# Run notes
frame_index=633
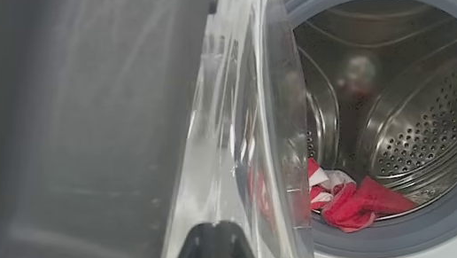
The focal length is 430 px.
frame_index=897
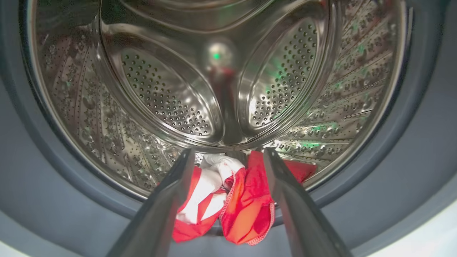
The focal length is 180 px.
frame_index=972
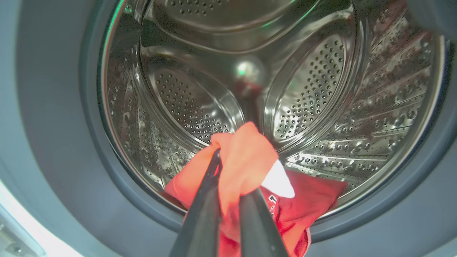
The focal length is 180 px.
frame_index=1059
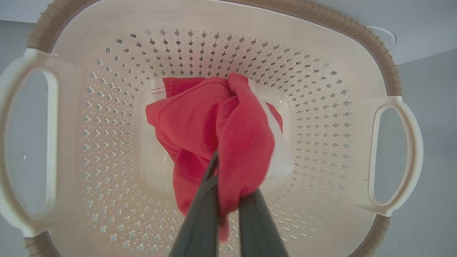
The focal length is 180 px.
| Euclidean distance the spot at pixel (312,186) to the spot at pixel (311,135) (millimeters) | 58 |
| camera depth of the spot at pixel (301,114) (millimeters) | 208 |
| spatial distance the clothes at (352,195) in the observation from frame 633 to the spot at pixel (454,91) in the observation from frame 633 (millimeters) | 306 |
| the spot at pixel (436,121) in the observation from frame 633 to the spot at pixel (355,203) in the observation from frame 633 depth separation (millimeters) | 203 |
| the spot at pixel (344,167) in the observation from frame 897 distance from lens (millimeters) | 171 |
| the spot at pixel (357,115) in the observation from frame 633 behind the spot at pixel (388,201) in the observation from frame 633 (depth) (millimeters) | 247 |
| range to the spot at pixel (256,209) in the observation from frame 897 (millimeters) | 182 |
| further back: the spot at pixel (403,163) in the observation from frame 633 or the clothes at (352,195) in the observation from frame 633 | spot at pixel (403,163) in the observation from frame 633 |
